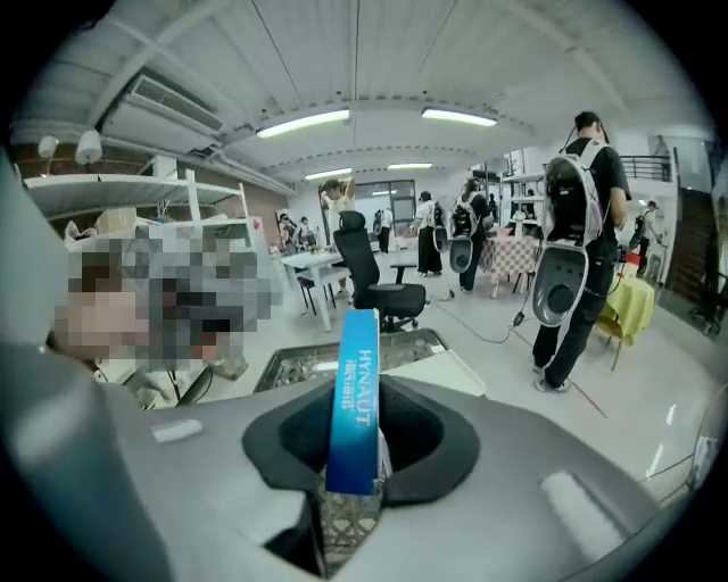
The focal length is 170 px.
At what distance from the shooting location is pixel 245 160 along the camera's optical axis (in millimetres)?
2516

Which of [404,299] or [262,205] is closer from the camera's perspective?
[404,299]

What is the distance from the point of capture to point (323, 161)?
3451mm

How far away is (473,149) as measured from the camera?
307.9cm

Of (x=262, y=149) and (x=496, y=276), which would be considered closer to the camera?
(x=496, y=276)

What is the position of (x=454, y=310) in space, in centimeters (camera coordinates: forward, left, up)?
(189.4, -105.0, -24.2)

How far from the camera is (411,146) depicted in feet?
10.465

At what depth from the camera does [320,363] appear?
551 millimetres

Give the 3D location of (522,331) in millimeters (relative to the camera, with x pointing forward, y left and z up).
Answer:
(1317, -1550, -405)

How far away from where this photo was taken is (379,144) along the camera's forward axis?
3.078 meters

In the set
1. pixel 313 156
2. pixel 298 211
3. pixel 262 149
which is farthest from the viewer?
pixel 298 211

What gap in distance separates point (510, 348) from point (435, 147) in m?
4.442

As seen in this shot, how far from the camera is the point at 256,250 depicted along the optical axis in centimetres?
233.1

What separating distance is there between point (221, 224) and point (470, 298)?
3345 millimetres

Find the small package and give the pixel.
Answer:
[355, 382]

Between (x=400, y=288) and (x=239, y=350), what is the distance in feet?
5.264

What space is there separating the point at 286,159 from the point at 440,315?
4323 millimetres

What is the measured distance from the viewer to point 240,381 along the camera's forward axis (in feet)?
4.097
